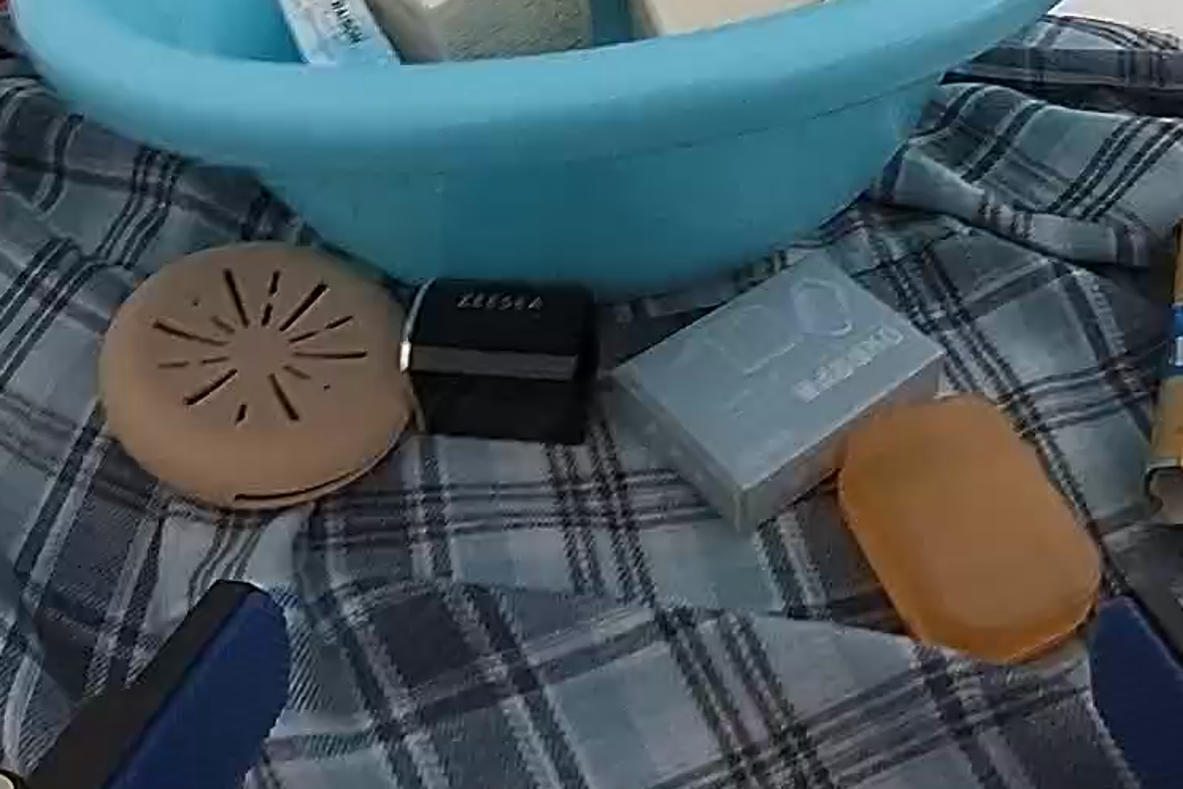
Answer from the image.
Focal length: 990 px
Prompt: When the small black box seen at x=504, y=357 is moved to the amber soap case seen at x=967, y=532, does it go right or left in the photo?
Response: right

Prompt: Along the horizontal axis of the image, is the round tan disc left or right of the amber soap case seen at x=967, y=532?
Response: left

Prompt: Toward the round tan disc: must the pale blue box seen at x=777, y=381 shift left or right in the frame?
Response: left

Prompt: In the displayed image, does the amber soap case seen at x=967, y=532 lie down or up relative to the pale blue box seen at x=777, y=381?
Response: down

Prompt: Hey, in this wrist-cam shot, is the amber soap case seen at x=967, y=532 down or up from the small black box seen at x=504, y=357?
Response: down

